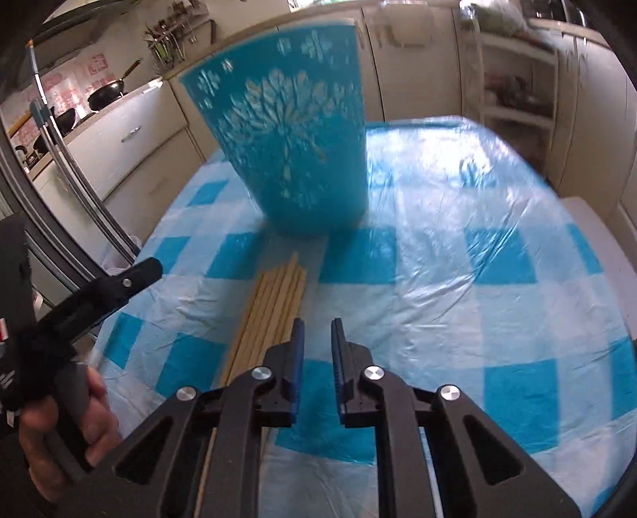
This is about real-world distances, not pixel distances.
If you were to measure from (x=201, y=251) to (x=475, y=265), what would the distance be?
0.252m

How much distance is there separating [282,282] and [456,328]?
0.124m

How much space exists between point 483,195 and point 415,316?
14.6 centimetres

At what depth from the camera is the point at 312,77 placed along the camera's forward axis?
0.104 m

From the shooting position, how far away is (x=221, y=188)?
1.024ft

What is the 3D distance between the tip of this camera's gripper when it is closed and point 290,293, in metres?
0.053

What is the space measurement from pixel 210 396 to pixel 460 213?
0.216 metres

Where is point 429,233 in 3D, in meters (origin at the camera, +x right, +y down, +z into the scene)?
(0.088, -0.027, 0.179)

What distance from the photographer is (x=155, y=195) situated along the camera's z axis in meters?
1.052

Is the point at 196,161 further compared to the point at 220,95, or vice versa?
the point at 196,161

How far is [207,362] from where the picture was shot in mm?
154

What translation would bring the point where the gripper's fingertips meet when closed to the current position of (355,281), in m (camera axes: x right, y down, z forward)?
(0.025, -0.026, 0.040)

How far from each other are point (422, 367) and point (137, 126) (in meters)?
1.394

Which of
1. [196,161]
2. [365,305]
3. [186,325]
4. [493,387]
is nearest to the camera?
[493,387]

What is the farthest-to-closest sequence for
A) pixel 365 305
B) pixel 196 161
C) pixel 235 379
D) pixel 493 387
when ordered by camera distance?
pixel 196 161 > pixel 365 305 > pixel 493 387 > pixel 235 379

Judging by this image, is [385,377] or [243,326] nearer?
[385,377]

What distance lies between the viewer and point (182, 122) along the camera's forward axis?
43.03 inches

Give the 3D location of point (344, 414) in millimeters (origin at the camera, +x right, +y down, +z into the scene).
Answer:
(8, 46, 66)

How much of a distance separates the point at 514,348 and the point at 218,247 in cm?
26.1

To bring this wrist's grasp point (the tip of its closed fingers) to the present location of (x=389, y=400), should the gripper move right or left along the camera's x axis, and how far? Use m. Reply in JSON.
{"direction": "right", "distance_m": 0.020}

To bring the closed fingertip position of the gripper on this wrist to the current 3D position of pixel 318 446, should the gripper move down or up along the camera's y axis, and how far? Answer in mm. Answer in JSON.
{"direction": "down", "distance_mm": 60}

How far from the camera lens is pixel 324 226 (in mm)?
196

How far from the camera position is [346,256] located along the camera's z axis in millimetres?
186

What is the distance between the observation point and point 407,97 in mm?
829

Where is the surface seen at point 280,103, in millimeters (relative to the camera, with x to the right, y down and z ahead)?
(-21, -90, 112)

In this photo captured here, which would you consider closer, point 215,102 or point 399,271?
point 215,102

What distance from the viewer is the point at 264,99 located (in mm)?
108
